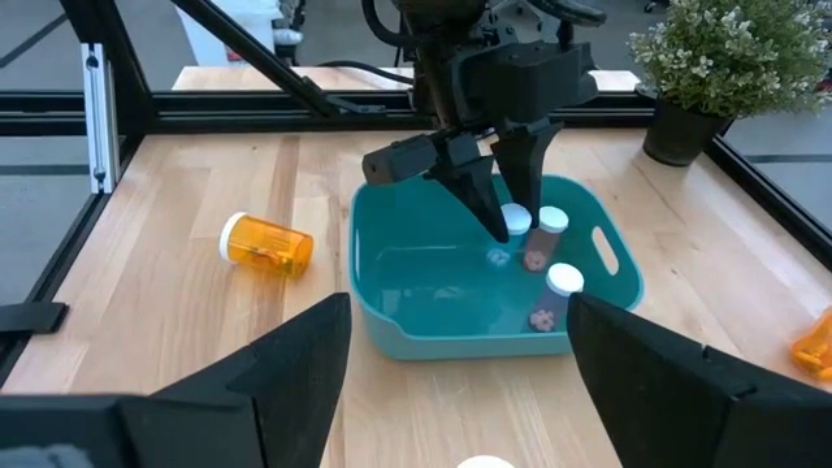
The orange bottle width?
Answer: 0.042 metres
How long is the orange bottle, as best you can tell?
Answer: 0.074 metres
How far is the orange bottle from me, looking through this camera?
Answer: 0.350 metres
